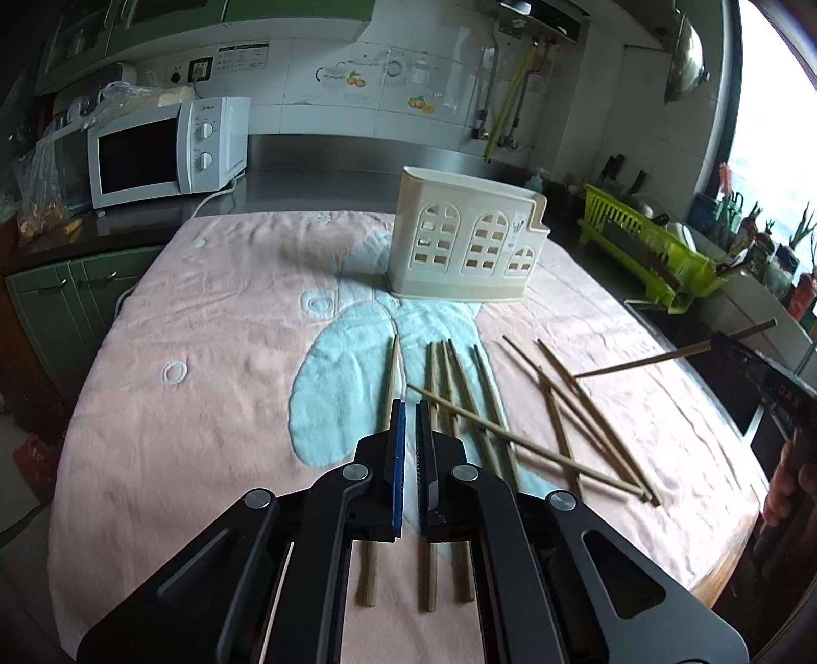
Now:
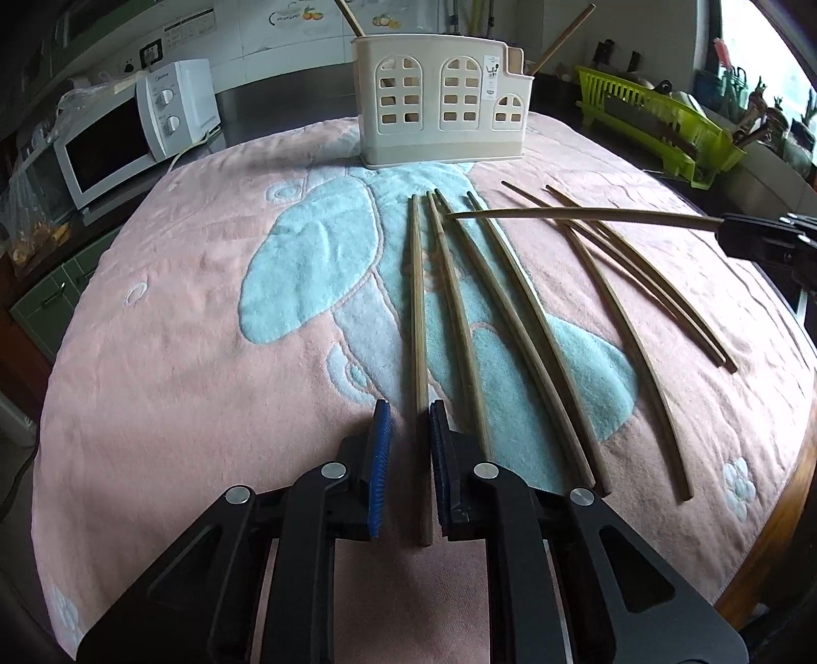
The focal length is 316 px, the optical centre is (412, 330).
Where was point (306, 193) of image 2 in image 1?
[338, 313]
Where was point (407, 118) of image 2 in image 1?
[436, 259]
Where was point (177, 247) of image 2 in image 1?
[216, 335]
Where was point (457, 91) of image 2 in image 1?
[483, 242]
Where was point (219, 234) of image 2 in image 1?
[260, 338]
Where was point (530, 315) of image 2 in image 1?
[506, 465]
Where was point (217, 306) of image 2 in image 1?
[267, 420]
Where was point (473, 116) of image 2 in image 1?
[490, 265]
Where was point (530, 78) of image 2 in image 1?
[546, 230]
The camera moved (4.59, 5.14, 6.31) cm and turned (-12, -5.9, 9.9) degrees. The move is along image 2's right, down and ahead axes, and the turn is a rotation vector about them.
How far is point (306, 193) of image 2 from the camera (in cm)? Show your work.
Same point in image 1: (338, 313)
Lens distortion: too large to triangulate
Depth by eye ≈ 25.9 cm
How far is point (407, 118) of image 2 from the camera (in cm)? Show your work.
Same point in image 1: (436, 259)
Lens distortion: too large to triangulate
Depth by eye ≈ 25.9 cm
